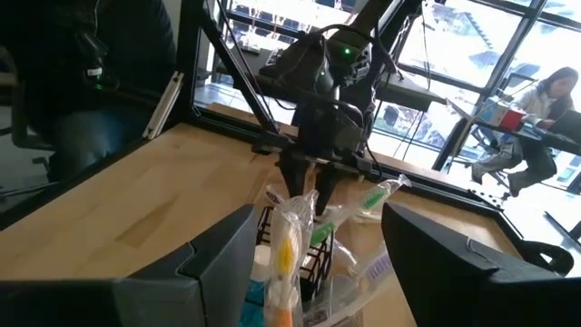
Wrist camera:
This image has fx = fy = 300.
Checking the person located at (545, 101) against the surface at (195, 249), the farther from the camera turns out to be the person located at (545, 101).
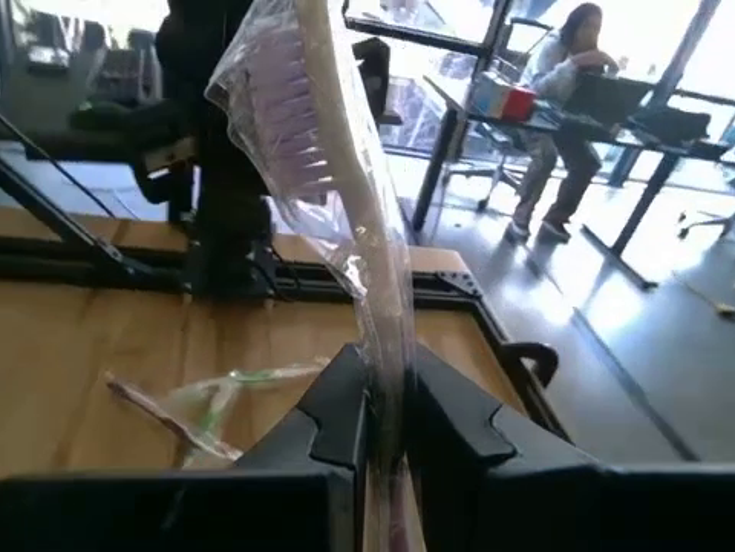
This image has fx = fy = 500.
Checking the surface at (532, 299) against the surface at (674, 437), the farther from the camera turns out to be the surface at (532, 299).
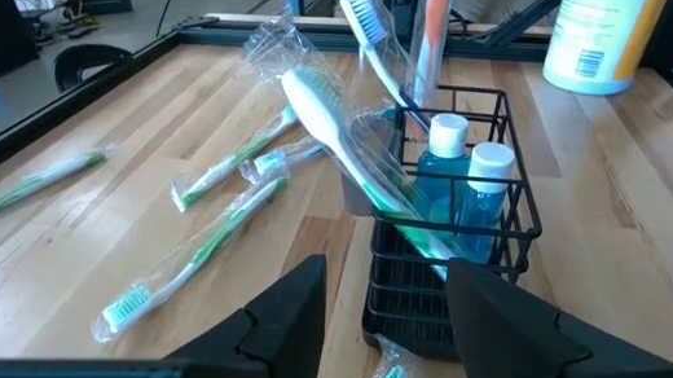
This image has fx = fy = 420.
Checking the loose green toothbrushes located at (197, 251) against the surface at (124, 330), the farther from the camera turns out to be the loose green toothbrushes located at (197, 251).
